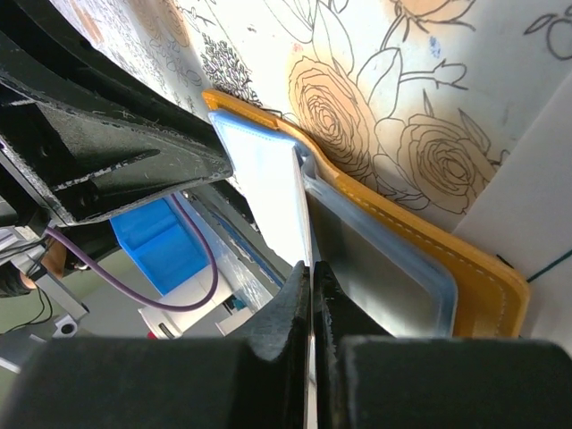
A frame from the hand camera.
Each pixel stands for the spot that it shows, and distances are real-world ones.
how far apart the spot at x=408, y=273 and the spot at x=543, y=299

approx 3.1 centimeters

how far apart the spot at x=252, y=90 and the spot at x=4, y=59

approx 9.0 centimeters

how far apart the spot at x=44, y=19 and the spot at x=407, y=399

approx 20.7 centimeters

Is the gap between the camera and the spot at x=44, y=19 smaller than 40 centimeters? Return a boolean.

True

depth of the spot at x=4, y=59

About 14.9 centimeters from the camera.

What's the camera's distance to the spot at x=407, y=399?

I'd say 3.0 centimeters.

